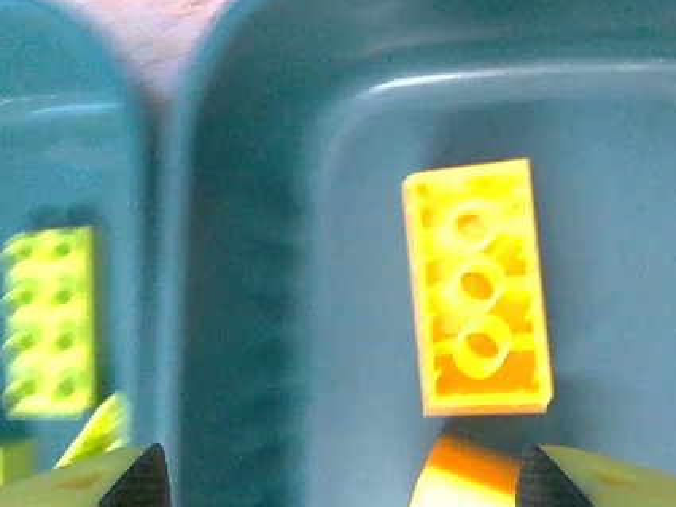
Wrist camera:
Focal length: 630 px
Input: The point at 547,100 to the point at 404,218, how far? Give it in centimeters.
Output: 5.4 centimeters
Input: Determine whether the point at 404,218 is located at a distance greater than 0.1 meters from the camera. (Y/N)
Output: Y
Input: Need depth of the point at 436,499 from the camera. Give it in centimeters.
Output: 15.8 centimeters
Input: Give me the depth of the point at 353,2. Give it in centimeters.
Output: 15.0 centimeters
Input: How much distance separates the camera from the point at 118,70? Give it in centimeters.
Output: 15.1 centimeters
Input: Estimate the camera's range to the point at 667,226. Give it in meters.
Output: 0.173 meters
